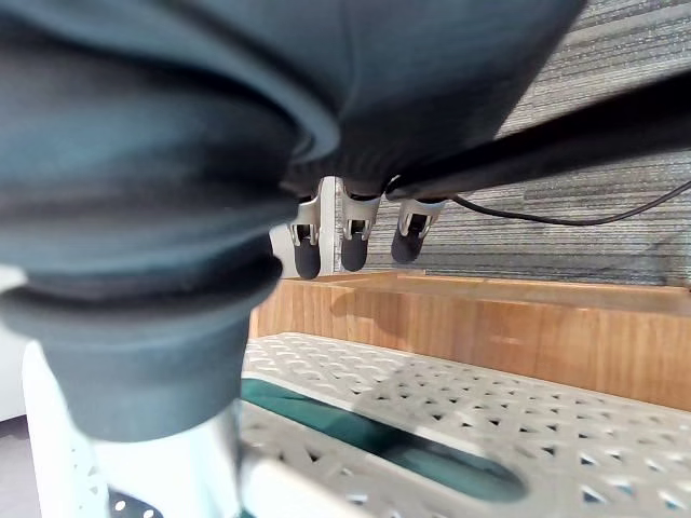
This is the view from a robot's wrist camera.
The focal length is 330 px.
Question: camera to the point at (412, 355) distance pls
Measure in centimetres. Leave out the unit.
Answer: 20.0

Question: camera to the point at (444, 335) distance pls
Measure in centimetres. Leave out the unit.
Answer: 19.9

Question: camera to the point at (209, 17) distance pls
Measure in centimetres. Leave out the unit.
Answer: 3.5

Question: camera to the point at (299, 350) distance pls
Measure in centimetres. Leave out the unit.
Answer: 22.2

